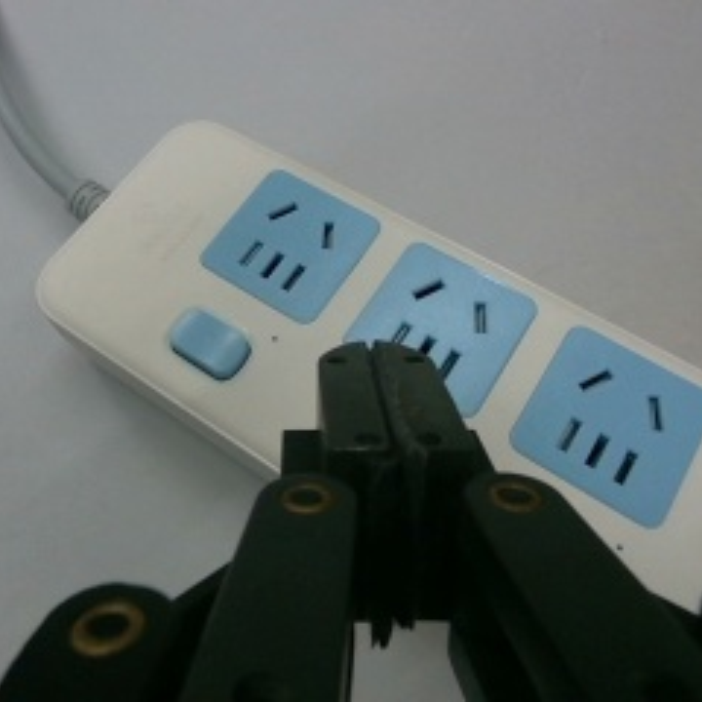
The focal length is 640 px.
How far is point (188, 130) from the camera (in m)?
0.18
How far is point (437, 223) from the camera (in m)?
0.19
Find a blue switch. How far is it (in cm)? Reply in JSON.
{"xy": [212, 349], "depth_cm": 14.6}
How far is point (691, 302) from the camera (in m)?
0.18
